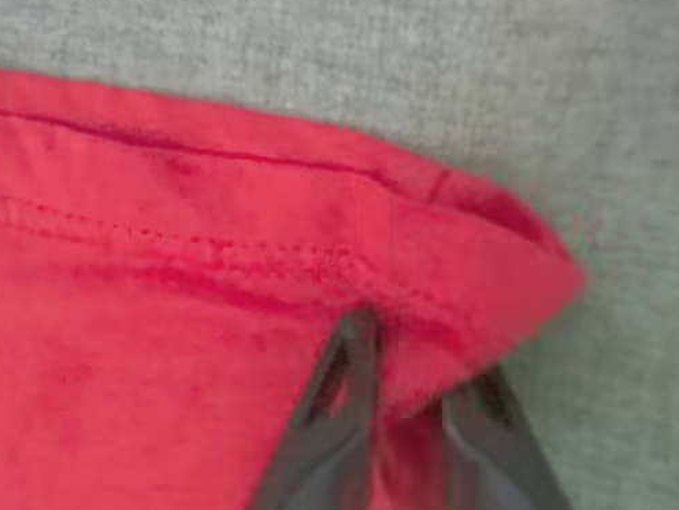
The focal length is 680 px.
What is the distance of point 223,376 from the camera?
103 millimetres

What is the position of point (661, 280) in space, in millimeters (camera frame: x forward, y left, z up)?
(83, -42, -3)

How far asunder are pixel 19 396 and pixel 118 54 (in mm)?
58

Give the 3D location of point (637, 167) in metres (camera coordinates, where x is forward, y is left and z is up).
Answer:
(0.084, -0.038, 0.011)

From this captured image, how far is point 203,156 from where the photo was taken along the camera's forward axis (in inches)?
4.01

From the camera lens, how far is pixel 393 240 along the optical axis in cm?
9.2

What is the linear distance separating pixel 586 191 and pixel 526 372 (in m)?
0.026

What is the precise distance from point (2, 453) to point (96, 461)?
19 millimetres

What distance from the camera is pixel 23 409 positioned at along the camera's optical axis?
0.115 m

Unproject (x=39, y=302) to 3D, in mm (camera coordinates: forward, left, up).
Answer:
(112, 48, -8)

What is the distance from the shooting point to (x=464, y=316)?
0.086 meters

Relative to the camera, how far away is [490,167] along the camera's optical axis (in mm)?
90

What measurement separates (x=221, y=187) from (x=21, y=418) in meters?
0.054

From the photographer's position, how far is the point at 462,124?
91 mm

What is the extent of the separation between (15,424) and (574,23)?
0.351ft

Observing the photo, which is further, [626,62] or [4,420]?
[4,420]

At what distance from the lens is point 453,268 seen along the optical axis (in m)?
0.088

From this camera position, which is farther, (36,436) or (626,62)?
(36,436)

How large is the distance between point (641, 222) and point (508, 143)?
0.066 ft

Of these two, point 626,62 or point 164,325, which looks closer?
point 626,62

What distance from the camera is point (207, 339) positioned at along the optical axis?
0.103 meters
